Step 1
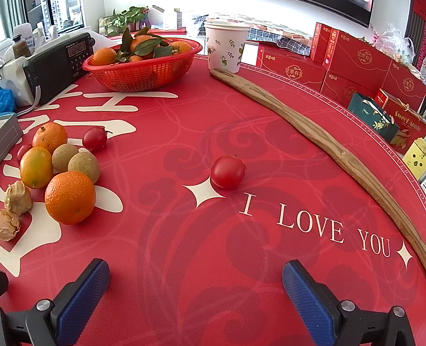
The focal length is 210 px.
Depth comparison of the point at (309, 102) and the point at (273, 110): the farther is the point at (309, 102).
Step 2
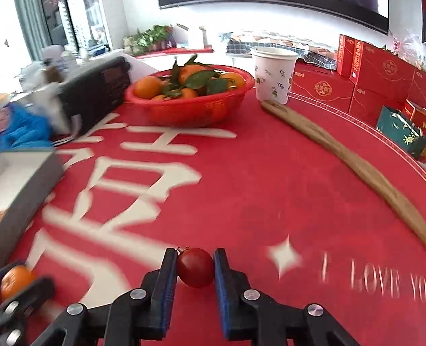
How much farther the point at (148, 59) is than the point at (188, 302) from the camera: 1387 millimetres.
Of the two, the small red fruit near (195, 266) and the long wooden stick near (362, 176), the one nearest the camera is the small red fruit.
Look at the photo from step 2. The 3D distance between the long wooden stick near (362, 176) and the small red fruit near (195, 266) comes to 191 millimetres.
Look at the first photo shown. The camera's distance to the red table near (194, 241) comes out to 120 millimetres.
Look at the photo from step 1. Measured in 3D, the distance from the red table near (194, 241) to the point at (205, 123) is 123 millimetres.
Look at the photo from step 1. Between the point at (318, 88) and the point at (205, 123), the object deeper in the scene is the point at (318, 88).
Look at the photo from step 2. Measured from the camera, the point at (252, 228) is 148 millimetres away.
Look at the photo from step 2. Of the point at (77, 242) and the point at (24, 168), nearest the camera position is the point at (77, 242).
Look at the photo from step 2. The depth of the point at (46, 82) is 225 millimetres.
